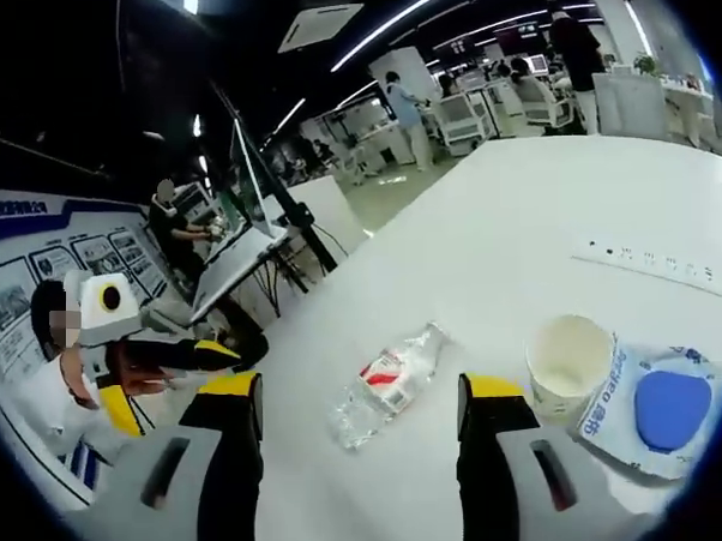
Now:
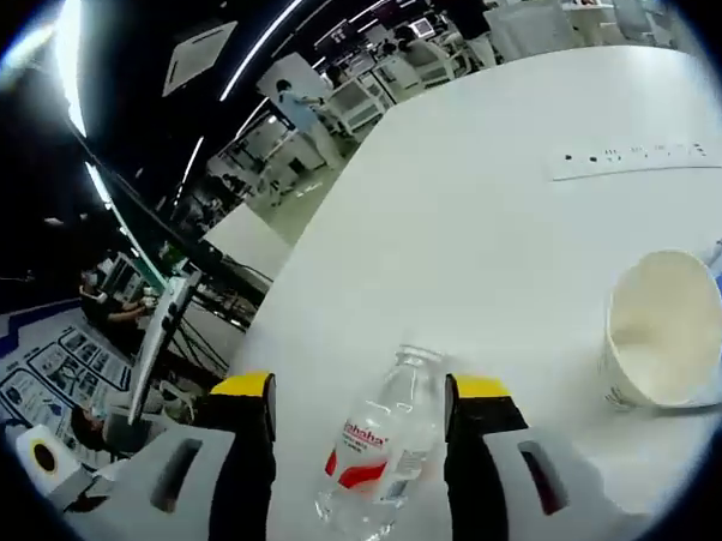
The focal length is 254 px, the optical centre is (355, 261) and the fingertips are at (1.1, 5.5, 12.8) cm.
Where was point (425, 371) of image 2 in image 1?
[439, 336]
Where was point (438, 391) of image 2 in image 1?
[441, 355]
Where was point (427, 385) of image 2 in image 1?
[437, 345]
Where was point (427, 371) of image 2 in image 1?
[440, 337]
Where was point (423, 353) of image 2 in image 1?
[441, 329]
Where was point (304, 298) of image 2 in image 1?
[372, 274]
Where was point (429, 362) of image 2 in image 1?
[443, 335]
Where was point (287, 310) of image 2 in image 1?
[356, 279]
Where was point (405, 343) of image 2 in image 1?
[432, 319]
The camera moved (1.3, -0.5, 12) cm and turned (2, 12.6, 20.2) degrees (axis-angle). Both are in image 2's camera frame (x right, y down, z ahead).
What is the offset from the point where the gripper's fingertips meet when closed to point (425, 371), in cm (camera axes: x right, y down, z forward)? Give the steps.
Match in image 1: (439, 336)
Lens distortion: too large to triangulate
Depth ≈ 14.3 cm
Right of the camera ≈ 4.3 cm
Down from the camera ≈ 6.8 cm
Offset = (right, down, depth) − fingertips = (4.3, 6.8, 14.3) − (1.1, 5.5, 12.8) = (3.2, 1.3, 1.5) cm
Between the fingers? no
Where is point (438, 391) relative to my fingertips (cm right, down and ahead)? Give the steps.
Match in image 1: (441, 355)
Lens distortion: too large to triangulate
Depth ≈ 15.3 cm
Right of the camera ≈ 5.8 cm
Down from the camera ≈ 9.1 cm
Offset = (right, down, depth) − fingertips = (5.8, 9.1, 15.3) − (1.1, 5.5, 12.8) = (4.7, 3.6, 2.5) cm
Between the fingers? no
